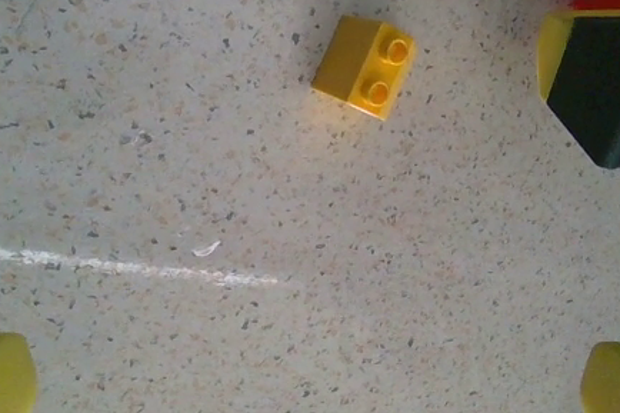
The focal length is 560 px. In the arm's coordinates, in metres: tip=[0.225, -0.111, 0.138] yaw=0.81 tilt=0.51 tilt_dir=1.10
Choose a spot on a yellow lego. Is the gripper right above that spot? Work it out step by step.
Yellow lego: pixel (370, 56)
Spot straight below the gripper: (140, 156)
Offset right in the picture: about 0.077 m
Offset up in the picture: about 0.035 m
Picture right, in the arm's axes = (cos(yaw), sin(yaw)) = (cos(0.81), sin(0.81)) = (0.689, 0.724)
Picture up, in the arm's axes = (-sin(yaw), cos(yaw)) = (-0.724, 0.689)
Move = offset right * picture right + offset up * picture up = 0.077 * (0.689, 0.724) + 0.035 * (-0.724, 0.689) = (0.028, 0.080) m
Goal = tip + move = (0.225, -0.111) + (0.028, 0.080) = (0.253, -0.031) m
Distance to move = sqrt(0.028^2 + 0.080^2) = 0.085 m
Lined up (within 0.02 m)? 0.085 >= 0.02, so no
